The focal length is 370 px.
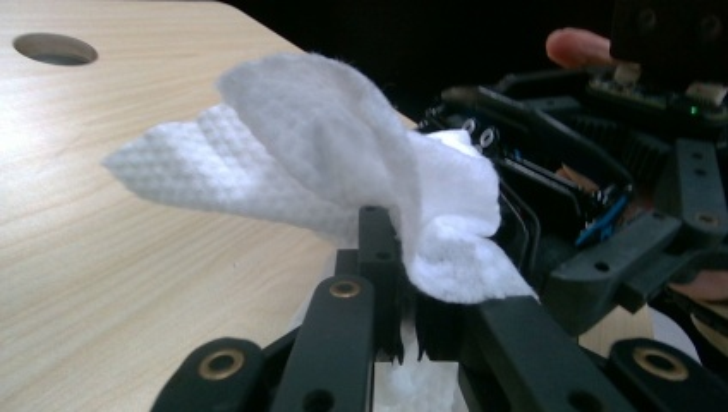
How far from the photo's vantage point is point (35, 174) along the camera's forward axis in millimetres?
200

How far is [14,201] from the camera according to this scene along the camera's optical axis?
0.186 m

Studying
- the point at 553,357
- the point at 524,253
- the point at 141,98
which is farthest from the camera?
the point at 141,98

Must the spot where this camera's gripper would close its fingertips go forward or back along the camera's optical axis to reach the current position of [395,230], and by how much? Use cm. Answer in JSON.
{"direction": "back", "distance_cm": 2.8}

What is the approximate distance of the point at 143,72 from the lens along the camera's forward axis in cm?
30.5

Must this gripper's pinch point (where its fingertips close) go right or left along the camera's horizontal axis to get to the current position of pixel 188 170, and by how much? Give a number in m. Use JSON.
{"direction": "left", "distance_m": 0.056}

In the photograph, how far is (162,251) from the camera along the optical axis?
197 mm

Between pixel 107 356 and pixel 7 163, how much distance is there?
5.04 inches

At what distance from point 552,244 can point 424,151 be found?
0.039 metres

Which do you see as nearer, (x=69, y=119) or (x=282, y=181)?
(x=282, y=181)

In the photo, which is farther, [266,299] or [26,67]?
[26,67]

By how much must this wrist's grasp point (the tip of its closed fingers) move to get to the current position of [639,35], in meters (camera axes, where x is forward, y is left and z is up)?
(0.019, -0.089, 0.069)

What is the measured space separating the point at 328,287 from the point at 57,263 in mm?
169

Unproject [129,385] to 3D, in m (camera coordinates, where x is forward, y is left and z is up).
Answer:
(0.149, 0.095, -0.072)

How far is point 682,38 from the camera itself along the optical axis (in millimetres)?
124

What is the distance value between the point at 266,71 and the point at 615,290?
10.1 cm

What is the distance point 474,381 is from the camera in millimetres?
71

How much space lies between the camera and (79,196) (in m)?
0.201

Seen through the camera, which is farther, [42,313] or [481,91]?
[42,313]

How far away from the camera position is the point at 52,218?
187 millimetres

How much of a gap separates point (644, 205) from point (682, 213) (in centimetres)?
5.1

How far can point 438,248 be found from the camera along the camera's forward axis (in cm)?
7.4

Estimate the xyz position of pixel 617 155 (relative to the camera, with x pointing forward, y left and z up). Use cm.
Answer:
(14.6, -10.0, 2.0)

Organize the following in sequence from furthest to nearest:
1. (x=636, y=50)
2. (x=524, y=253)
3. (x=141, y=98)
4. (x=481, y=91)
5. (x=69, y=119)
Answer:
1. (x=141, y=98)
2. (x=69, y=119)
3. (x=636, y=50)
4. (x=481, y=91)
5. (x=524, y=253)

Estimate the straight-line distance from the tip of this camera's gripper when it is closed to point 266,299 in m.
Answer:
0.115

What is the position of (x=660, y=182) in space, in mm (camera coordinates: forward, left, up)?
(122, -98, 8)

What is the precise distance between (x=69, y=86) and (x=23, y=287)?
166 millimetres
